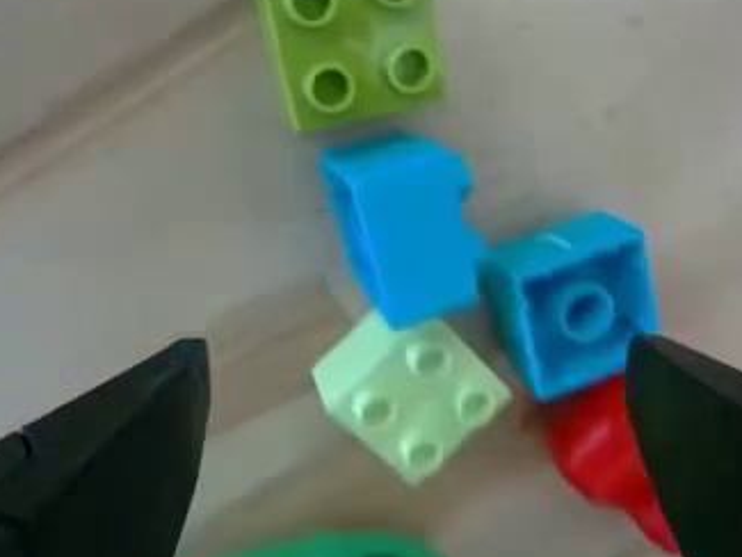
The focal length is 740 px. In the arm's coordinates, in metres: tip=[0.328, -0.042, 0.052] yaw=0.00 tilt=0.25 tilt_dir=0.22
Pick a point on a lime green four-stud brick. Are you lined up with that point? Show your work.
Lime green four-stud brick: pixel (348, 30)
Where the gripper would land: (365, 282)
Offset right in the picture: about -0.001 m
Offset up in the picture: about 0.047 m
Picture right, in the arm's axes = (cos(yaw), sin(yaw)) = (cos(0.00), sin(0.00)) = (1.000, 0.000)
Picture up, in the arm's axes = (-sin(yaw), cos(yaw)) = (0.000, 1.000)
Move = offset right * picture right + offset up * picture up = -0.001 * (1.000, 0.000) + 0.047 * (0.000, 1.000) = (-0.001, 0.047) m
Target = tip + move = (0.328, -0.042) + (-0.001, 0.047) = (0.327, 0.005) m
Distance to move = sqrt((-0.001)^2 + 0.047^2) = 0.047 m
Lined up (within 0.02 m)? 0.047 >= 0.02, so no
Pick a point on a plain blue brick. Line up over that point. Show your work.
Plain blue brick: pixel (396, 224)
Where the gripper would land: (365, 282)
Offset right in the picture: about 0.006 m
Offset up in the picture: about 0.012 m
Picture right, in the arm's axes = (cos(yaw), sin(yaw)) = (cos(0.00), sin(0.00)) = (1.000, 0.000)
Picture up, in the arm's axes = (-sin(yaw), cos(yaw)) = (0.000, 1.000)
Move = offset right * picture right + offset up * picture up = 0.006 * (1.000, 0.000) + 0.012 * (0.000, 1.000) = (0.006, 0.012) m
Target = tip + move = (0.328, -0.042) + (0.006, 0.012) = (0.334, -0.030) m
Distance to move = sqrt(0.006^2 + 0.012^2) = 0.013 m
Lined up before moving (within 0.02 m)? 0.013 < 0.02, so yes
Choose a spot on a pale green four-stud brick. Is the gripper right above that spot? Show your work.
Pale green four-stud brick: pixel (409, 393)
Where the gripper would land: (365, 282)
Offset right in the picture: about 0.013 m
Offset up in the picture: about -0.031 m
Picture right, in the arm's axes = (cos(yaw), sin(yaw)) = (cos(0.00), sin(0.00)) = (1.000, 0.000)
Picture up, in the arm's axes = (-sin(yaw), cos(yaw)) = (0.000, 1.000)
Move = offset right * picture right + offset up * picture up = 0.013 * (1.000, 0.000) + (-0.031) * (0.000, 1.000) = (0.013, -0.031) m
Target = tip + move = (0.328, -0.042) + (0.013, -0.031) = (0.341, -0.073) m
Distance to move = sqrt(0.013^2 + (-0.031)^2) = 0.034 m
Lined up (within 0.02 m)? 0.034 >= 0.02, so no
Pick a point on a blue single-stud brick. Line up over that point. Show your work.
Blue single-stud brick: pixel (574, 302)
Where the gripper would land: (365, 282)
Offset right in the picture: about 0.053 m
Offset up in the picture: about -0.014 m
Picture right, in the arm's axes = (cos(yaw), sin(yaw)) = (cos(0.00), sin(0.00)) = (1.000, 0.000)
Picture up, in the arm's axes = (-sin(yaw), cos(yaw)) = (0.000, 1.000)
Move = offset right * picture right + offset up * picture up = 0.053 * (1.000, 0.000) + (-0.014) * (0.000, 1.000) = (0.053, -0.014) m
Target = tip + move = (0.328, -0.042) + (0.053, -0.014) = (0.381, -0.056) m
Distance to move = sqrt(0.053^2 + (-0.014)^2) = 0.055 m
Lined up before moving (within 0.02 m)? 0.055 >= 0.02, so no
